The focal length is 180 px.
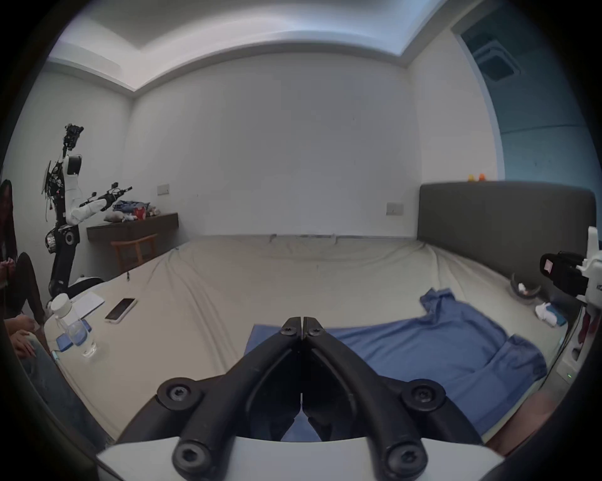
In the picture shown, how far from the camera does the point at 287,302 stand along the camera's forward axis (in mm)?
526

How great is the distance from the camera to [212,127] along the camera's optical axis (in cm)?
125.6

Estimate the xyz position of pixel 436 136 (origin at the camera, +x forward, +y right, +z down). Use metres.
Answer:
(1.007, 1.103, -0.853)

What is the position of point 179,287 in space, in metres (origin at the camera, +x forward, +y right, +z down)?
(0.570, -0.467, 0.176)

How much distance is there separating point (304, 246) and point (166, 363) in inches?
38.43

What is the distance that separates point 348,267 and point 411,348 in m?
0.506

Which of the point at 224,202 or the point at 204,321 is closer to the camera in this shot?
the point at 204,321

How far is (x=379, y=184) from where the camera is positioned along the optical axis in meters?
1.360

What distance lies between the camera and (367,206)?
140.5cm

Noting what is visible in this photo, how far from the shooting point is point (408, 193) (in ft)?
4.459

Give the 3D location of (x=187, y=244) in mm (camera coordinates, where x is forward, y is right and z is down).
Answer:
(1189, -866, 21)

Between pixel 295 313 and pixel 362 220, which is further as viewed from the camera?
pixel 362 220

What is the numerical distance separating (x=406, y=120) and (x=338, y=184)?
94.7 centimetres

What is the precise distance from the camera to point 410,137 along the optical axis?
1237mm

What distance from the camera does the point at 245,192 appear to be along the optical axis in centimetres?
139.5

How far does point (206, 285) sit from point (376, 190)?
138.2cm

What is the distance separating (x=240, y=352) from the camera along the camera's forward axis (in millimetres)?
318

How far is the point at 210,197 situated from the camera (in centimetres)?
140.5

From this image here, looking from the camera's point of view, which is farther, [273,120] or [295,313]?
[273,120]

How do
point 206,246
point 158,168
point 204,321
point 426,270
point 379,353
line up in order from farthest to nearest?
point 158,168 → point 206,246 → point 426,270 → point 204,321 → point 379,353

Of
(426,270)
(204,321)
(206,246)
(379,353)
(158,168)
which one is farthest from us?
(158,168)

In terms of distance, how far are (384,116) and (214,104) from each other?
1.549 metres

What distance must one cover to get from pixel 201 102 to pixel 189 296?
175.4 cm
